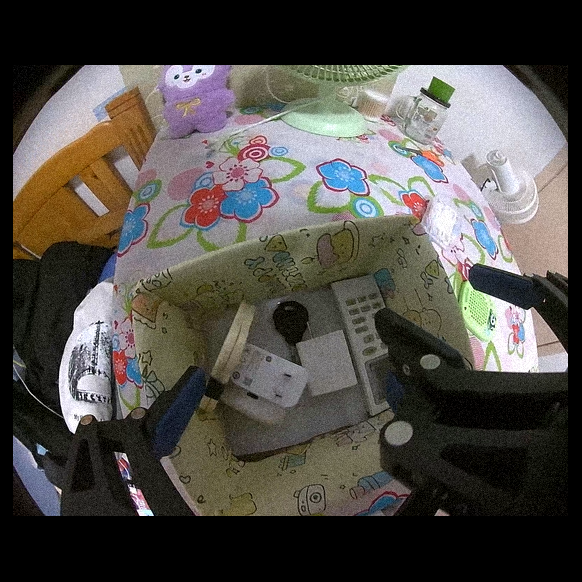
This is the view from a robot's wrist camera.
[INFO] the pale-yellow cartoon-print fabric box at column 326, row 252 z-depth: 5.4in
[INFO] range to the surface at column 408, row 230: 5.3in
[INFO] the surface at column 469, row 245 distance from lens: 9.9in
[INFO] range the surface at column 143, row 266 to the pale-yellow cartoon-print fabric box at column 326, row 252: 8.3in
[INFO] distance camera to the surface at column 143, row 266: 8.3in
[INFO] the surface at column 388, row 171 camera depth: 11.2in
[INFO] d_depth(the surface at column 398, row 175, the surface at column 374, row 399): 5.2in
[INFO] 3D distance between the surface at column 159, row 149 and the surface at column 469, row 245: 22.5in
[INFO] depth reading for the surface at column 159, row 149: 11.3in
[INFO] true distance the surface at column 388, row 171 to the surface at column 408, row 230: 8.8in
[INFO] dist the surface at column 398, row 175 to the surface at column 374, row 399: 12.9in
